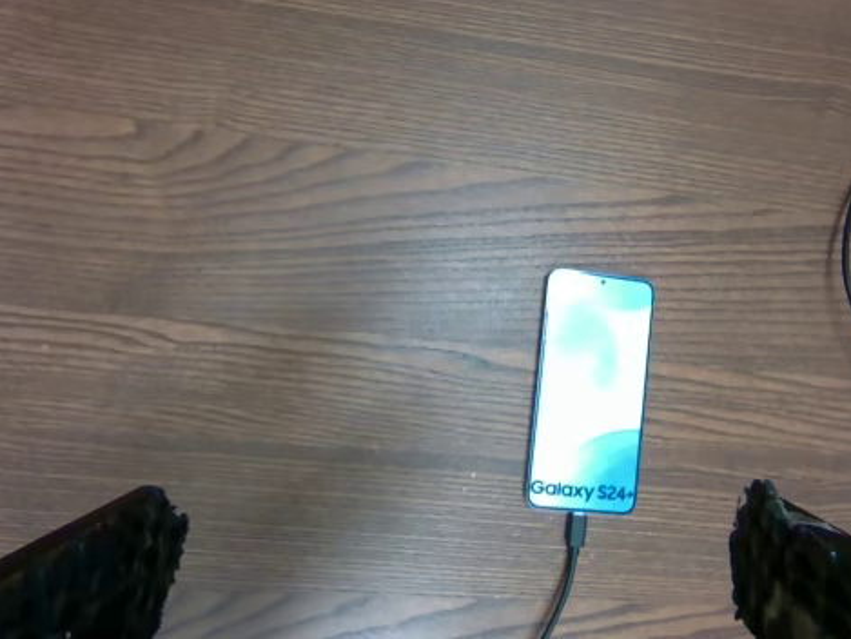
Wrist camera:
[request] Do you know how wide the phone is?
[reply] Approx. 0.074 meters
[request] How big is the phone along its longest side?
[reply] Approx. 0.158 meters
